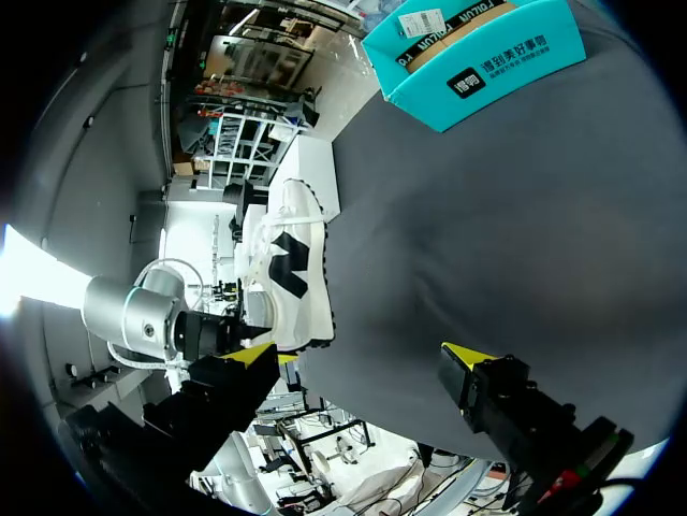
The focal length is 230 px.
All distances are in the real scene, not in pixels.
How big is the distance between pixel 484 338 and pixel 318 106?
3.629m

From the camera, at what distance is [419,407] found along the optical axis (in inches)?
16.99

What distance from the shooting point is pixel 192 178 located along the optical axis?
386.8cm

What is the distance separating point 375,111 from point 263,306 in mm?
606

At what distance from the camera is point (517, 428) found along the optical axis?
36mm

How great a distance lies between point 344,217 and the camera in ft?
2.248

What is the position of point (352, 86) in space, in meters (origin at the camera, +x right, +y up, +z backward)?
(-0.087, 2.116, -2.071)

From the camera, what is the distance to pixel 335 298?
72.7 cm

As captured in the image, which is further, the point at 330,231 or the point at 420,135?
the point at 330,231

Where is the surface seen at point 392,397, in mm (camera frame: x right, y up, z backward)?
(83, -341, -505)

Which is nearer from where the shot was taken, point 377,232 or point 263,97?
point 377,232

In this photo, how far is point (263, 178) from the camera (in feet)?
14.320

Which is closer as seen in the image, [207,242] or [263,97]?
[263,97]

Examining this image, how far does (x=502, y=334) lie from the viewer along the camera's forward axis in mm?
303

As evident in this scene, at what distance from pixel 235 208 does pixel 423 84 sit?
500.9 cm

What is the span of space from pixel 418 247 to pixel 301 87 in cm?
500.1

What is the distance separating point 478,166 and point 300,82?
5.384 m

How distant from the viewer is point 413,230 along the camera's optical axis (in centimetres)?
46.6

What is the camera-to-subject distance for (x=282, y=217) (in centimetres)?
33.2

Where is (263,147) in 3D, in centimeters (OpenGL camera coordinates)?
(-193.1, 233.8, -379.2)

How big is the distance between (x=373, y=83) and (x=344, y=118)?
563mm

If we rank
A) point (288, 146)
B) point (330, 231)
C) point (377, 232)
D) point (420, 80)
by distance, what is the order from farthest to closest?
point (288, 146)
point (330, 231)
point (377, 232)
point (420, 80)

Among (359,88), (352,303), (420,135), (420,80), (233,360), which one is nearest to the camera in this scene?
(233,360)
